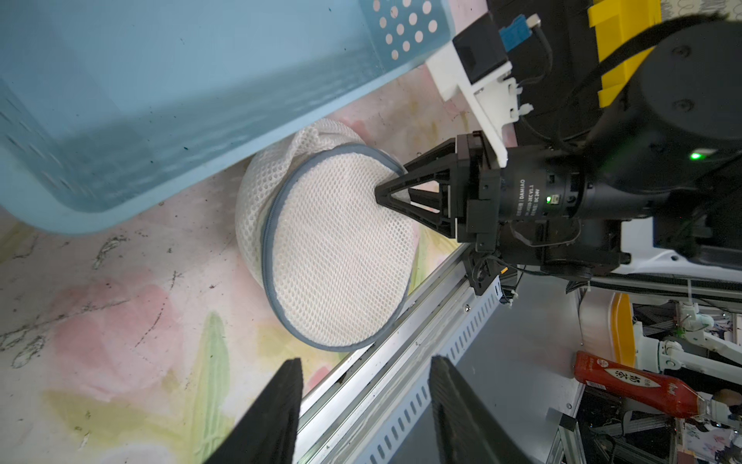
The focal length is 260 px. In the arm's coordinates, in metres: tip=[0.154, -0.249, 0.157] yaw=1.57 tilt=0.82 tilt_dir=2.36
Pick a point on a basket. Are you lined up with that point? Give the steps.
Basket: at (145, 91)
Where the gripper would land if lowered straight down: (275, 316)
Error right in the picture ≈ -0.076 m
Error up in the picture ≈ 0.138 m
Picture right, in the arm's axes = (cos(yaw), sin(yaw)) = (cos(1.57), sin(1.57)) = (0.001, 1.000)
Picture up, in the arm's axes = (-sin(yaw), cos(yaw)) = (-1.000, 0.001)
Move = error right × picture right + error up × picture up = -0.076 × (0.001, 1.000) + 0.138 × (-1.000, 0.001) = (-0.138, -0.076) m
New position = tip + move = (0.154, -0.249) + (-0.138, -0.076) = (0.016, -0.325) m
Length of the move = √((-0.138)² + (-0.076)²) = 0.158 m
Lined up (within 0.02 m)? 0.158 ≥ 0.02, so no
